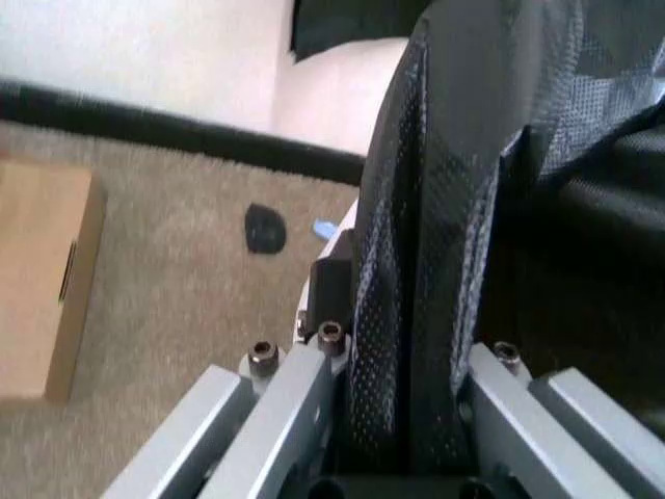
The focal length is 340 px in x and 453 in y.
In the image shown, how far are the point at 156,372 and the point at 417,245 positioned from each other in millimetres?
379

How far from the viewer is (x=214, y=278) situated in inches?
17.15

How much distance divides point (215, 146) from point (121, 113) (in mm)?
117

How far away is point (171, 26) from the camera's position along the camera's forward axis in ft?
1.150

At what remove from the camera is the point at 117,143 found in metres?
0.446

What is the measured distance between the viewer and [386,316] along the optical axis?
0.080 m

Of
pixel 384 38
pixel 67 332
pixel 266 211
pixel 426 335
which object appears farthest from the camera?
pixel 266 211

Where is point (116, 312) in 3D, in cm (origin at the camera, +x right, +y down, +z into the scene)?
(-24.5, 5.3, 38.2)

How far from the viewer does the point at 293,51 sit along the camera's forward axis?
314 mm

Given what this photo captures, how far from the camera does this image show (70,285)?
12.92 inches

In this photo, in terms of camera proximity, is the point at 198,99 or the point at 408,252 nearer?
the point at 408,252

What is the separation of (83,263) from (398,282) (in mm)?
396

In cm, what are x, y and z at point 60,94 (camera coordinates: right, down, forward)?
(-31.5, -13.8, 38.9)

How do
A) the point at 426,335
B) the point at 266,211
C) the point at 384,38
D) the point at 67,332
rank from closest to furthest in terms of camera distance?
the point at 426,335 → the point at 67,332 → the point at 384,38 → the point at 266,211

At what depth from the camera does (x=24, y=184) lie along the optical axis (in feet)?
1.087

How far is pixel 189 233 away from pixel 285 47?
0.216m

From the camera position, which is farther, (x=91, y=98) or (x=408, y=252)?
(x=91, y=98)

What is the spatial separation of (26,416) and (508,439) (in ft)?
1.397

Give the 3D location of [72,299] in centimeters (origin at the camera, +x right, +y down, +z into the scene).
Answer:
(-26.0, 3.7, 33.5)

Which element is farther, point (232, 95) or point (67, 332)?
point (232, 95)

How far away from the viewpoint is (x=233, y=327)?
16.59 inches

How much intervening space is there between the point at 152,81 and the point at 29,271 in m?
0.197

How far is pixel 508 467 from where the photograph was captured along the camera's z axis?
68 mm
